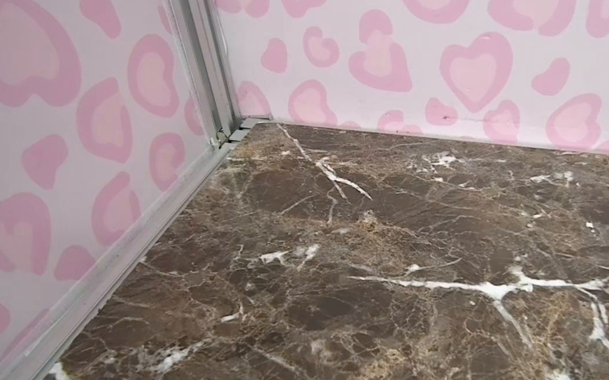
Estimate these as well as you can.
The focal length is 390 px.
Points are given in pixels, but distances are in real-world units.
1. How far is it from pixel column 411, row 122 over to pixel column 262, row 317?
Around 292 millimetres, point to point.
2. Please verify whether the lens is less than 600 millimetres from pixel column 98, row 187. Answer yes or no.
yes
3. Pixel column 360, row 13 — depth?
Somewhere near 424 millimetres.
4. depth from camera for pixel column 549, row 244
269 millimetres, roughly.
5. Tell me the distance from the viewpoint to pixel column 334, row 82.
Pixel column 334, row 82 sits about 471 millimetres away.
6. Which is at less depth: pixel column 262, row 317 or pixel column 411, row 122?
Pixel column 262, row 317 is closest.
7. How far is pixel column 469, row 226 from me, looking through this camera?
Depth: 298 millimetres.
